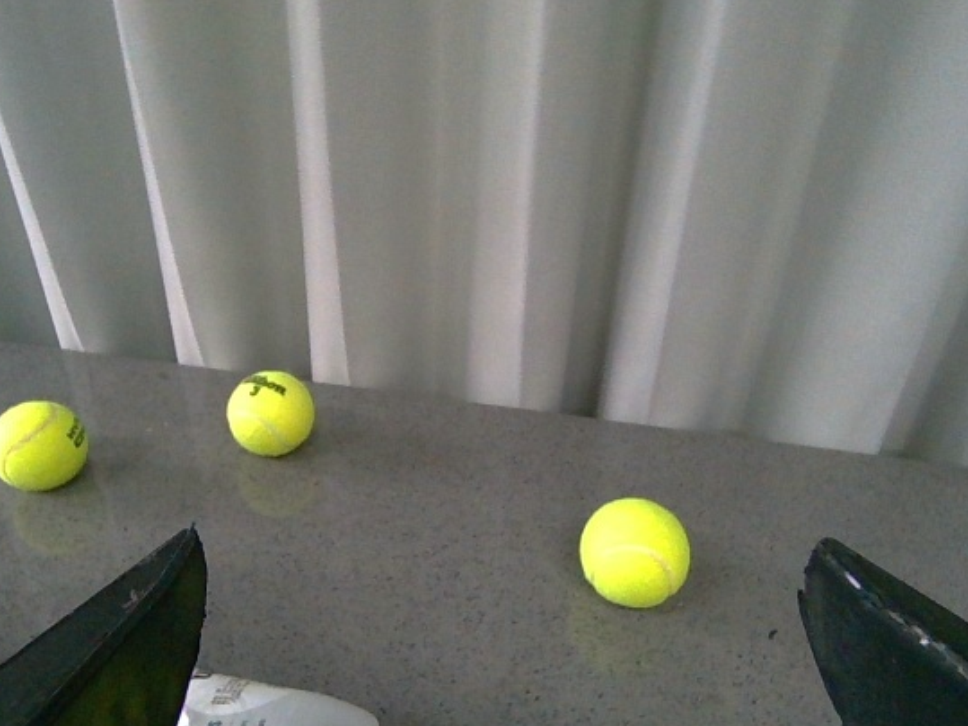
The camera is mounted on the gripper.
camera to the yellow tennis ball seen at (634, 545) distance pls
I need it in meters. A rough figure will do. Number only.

0.43

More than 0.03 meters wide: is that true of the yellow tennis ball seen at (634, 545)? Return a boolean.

true

